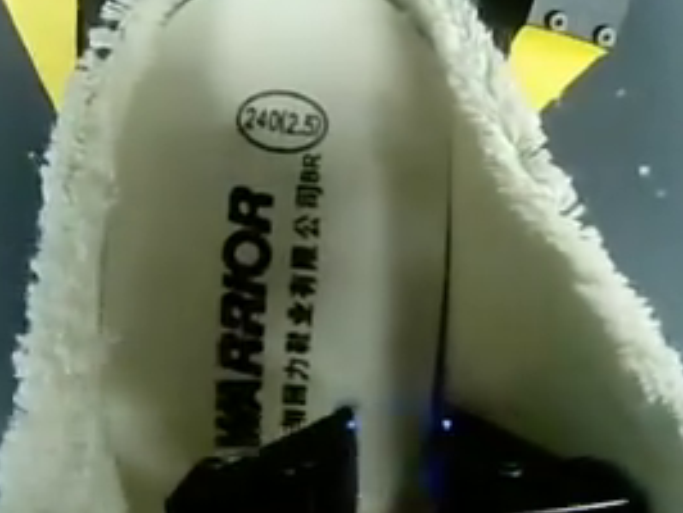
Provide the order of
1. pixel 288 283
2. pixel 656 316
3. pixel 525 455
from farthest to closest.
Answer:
pixel 656 316 → pixel 288 283 → pixel 525 455

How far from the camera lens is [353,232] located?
9.9 centimetres

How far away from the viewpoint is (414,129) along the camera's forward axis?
3.87 inches

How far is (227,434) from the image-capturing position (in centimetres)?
10.0

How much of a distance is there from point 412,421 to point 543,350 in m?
0.034

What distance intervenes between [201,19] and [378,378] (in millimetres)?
76

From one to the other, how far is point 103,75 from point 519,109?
0.220 feet

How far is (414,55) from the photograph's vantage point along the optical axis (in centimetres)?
9.7

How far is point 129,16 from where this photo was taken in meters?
0.075

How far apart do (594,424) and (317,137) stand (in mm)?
69

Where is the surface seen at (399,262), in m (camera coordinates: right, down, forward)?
(0.011, 0.001, 0.101)

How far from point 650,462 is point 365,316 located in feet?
0.189

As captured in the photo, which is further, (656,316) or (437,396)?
(656,316)

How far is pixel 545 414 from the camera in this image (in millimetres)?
86

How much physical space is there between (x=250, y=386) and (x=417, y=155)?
5.4 centimetres

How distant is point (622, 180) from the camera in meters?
0.151

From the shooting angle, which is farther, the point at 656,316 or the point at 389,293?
the point at 656,316

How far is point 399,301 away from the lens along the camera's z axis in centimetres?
10.2

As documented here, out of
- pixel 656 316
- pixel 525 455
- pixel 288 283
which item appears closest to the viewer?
pixel 525 455

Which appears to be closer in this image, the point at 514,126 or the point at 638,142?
the point at 514,126

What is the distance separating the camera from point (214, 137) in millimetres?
95

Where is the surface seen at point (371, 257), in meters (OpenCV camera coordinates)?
(0.005, 0.000, 0.100)

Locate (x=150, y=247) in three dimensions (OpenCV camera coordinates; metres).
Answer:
(-0.035, -0.001, 0.096)
